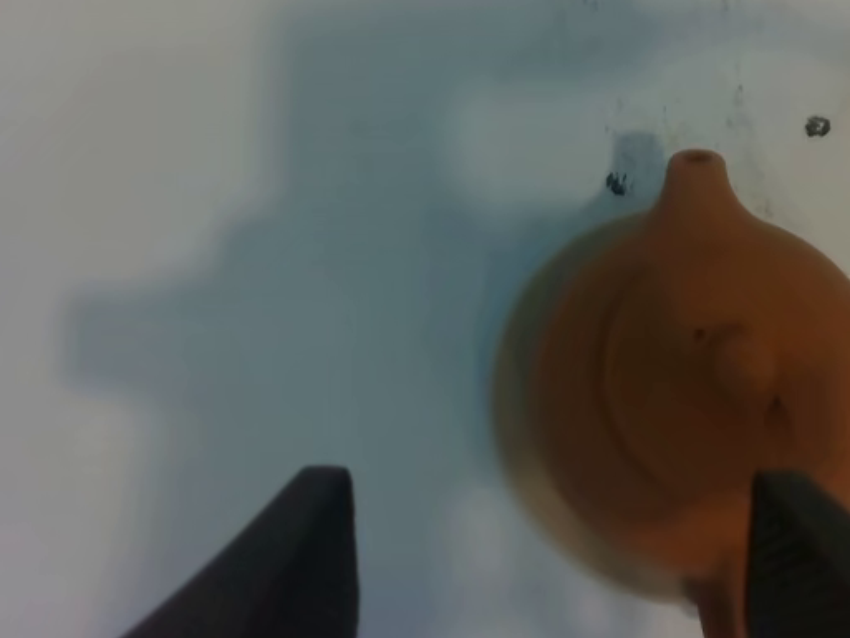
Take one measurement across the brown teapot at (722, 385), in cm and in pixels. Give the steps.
Physical size ≈ 8.5 cm
Edge pixels: (590, 526), (836, 266)
Apparent size = √((836 - 590)² + (526 - 266)²) = 358 px
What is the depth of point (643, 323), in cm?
22.4
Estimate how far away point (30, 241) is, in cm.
29.1
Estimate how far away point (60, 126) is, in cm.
30.0
